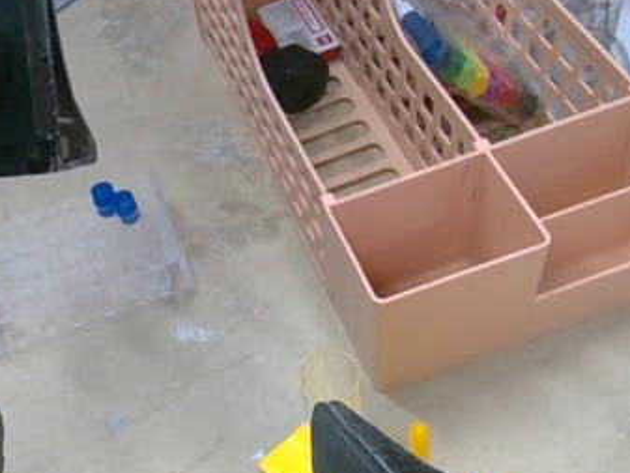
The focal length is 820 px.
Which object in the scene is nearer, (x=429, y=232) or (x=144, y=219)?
(x=429, y=232)

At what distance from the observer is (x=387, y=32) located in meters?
0.492

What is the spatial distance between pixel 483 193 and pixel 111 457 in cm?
23.9

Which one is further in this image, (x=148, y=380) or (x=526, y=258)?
(x=148, y=380)

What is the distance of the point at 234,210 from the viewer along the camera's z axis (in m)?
0.526

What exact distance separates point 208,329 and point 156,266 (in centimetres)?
6.0

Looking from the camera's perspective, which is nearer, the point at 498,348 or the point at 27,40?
the point at 27,40

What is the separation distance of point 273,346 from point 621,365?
7.05 inches

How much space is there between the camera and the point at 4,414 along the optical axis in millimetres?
446

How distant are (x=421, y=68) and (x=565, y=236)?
115mm

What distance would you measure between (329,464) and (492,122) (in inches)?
16.38

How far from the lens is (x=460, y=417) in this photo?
430 millimetres

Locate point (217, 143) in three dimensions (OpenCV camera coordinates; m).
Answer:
(-0.068, -0.063, 0.563)

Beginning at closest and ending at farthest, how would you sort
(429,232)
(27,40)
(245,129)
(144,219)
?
1. (27,40)
2. (429,232)
3. (144,219)
4. (245,129)

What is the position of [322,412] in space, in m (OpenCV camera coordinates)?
(0.001, 0.030, 0.140)

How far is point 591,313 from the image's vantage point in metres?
0.454

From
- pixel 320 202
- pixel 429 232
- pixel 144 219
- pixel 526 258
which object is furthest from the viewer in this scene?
pixel 144 219

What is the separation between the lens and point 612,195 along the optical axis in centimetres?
43.1

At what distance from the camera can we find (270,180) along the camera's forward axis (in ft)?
1.766

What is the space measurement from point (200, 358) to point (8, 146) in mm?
173

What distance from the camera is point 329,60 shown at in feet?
1.932

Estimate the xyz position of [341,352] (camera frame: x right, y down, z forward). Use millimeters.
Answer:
(13, 65, 458)

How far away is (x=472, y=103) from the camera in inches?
20.28
